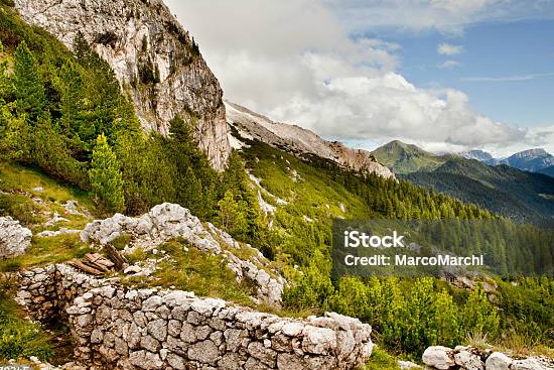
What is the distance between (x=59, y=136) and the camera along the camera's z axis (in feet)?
122

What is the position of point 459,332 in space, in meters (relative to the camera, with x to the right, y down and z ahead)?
(17.17, 13.80, 32.54)

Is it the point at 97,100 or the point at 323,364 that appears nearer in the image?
the point at 323,364

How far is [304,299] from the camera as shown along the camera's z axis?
2336 centimetres

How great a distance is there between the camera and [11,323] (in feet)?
40.6

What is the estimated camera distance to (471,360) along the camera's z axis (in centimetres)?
978

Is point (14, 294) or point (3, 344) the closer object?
point (3, 344)

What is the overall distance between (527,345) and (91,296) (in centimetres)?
1450

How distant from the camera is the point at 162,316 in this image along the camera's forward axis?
453 inches

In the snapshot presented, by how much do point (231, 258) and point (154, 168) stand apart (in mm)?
25666

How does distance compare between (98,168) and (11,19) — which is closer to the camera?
(98,168)

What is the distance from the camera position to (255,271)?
73.1 ft

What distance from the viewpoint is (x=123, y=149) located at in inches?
1618

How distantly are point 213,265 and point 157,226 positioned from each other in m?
4.62

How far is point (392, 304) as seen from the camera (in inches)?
1495

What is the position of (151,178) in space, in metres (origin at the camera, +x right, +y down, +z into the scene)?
(-14.65, -0.71, 40.25)

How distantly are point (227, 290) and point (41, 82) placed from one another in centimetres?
4157

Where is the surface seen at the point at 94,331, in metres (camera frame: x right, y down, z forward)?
(-6.50, 5.19, 12.34)

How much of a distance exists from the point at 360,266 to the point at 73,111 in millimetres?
56898

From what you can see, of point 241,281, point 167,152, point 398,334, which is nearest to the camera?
point 241,281

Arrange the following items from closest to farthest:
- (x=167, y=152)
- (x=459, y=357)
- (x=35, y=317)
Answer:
(x=459, y=357) → (x=35, y=317) → (x=167, y=152)

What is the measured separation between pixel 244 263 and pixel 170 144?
36.9 metres

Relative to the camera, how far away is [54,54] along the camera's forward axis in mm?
63412
